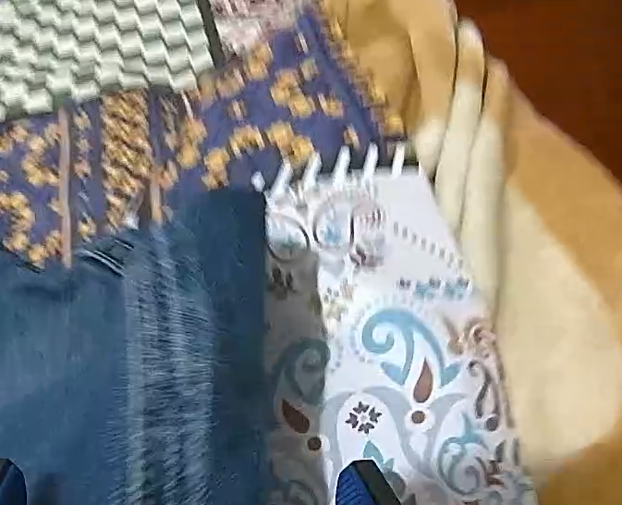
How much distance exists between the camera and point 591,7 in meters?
1.022

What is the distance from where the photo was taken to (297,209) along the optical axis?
0.177 meters

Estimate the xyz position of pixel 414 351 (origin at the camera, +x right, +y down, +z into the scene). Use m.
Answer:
(0.027, 0.024, 0.144)

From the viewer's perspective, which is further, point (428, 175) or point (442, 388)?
point (428, 175)

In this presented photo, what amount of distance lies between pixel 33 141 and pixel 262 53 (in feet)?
0.466

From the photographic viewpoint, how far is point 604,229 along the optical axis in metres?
0.202

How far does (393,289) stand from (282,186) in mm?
52

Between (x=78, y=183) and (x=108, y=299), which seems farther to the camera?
(x=78, y=183)

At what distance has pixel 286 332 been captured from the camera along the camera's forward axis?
15.4 cm

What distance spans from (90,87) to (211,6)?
0.107 meters

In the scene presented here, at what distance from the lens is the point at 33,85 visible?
1.021 ft

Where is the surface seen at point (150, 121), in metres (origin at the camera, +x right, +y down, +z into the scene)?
(-0.081, -0.070, 0.285)

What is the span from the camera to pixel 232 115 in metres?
0.216

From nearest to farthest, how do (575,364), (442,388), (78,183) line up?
(442,388) → (575,364) → (78,183)

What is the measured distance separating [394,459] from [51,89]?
292 mm

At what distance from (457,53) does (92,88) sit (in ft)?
0.668

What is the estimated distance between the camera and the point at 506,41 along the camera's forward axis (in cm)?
98.8

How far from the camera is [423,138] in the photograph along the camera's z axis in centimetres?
20.5

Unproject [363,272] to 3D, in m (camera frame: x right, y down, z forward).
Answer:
(0.015, 0.005, 0.160)

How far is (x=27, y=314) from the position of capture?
184mm

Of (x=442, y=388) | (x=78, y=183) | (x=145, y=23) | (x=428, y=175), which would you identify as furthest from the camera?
(x=145, y=23)

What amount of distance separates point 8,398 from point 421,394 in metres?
0.129

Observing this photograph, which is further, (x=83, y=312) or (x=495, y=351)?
(x=83, y=312)
